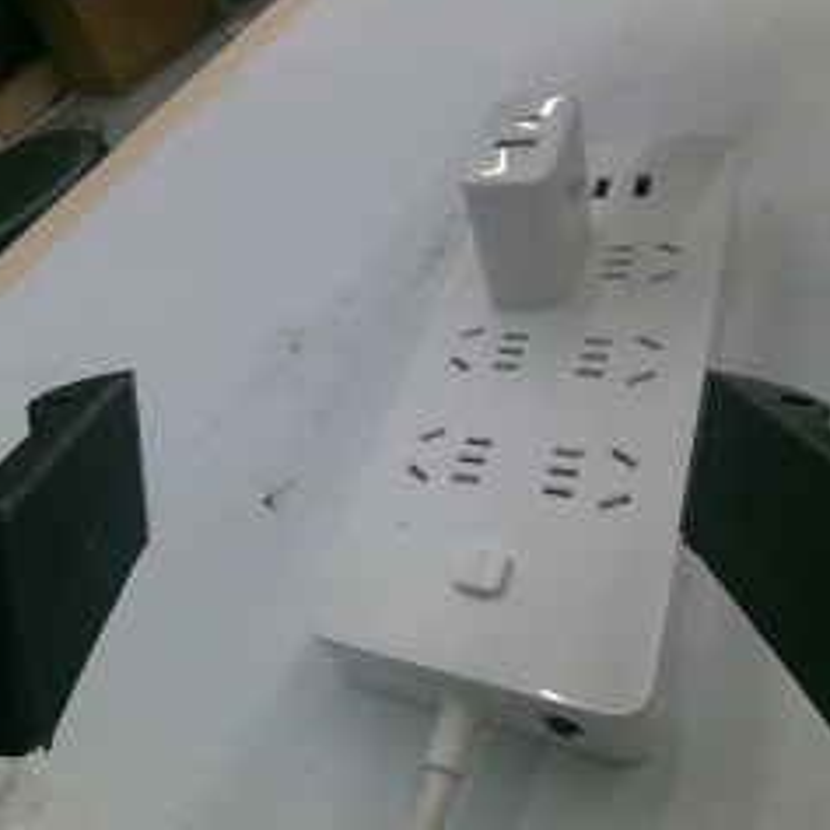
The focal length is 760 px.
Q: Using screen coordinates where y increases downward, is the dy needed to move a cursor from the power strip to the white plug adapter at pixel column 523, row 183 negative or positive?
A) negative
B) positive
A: A
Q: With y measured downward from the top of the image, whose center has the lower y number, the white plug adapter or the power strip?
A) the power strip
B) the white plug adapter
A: B
